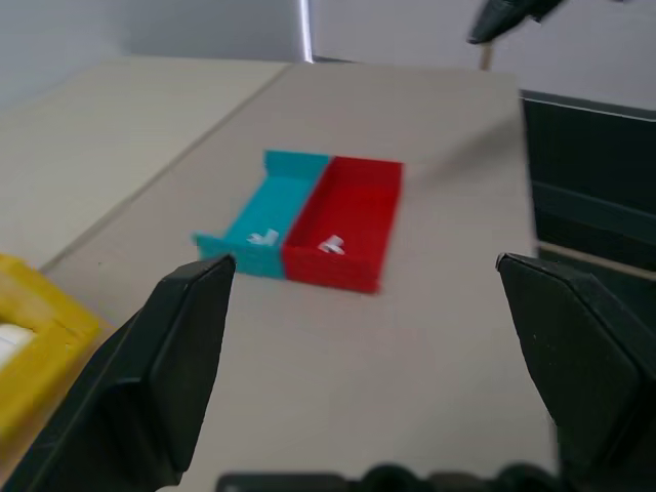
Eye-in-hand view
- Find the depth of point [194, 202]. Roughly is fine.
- 0.41 m.
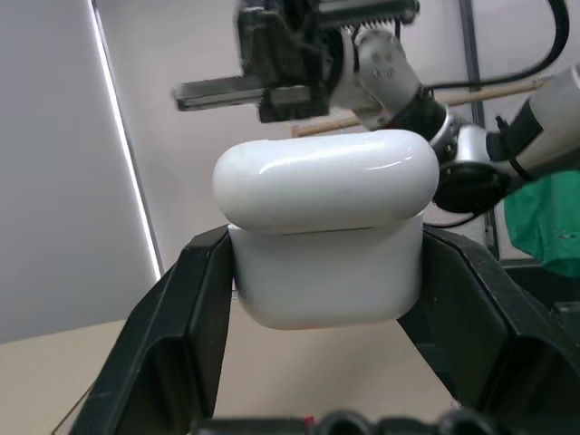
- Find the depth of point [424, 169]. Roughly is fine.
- 0.08 m.
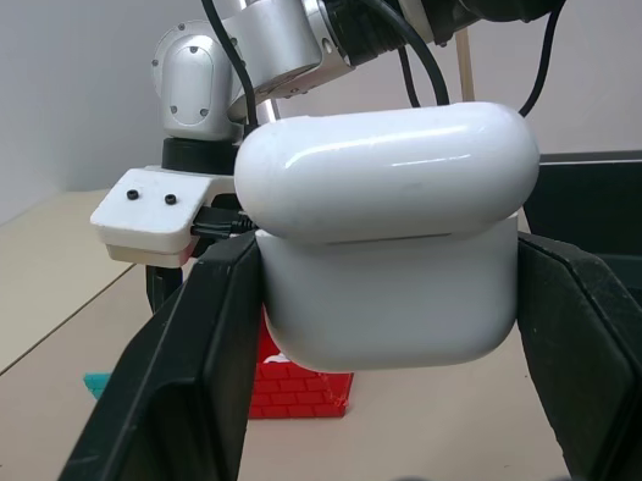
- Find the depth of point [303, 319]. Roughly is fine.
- 0.09 m.
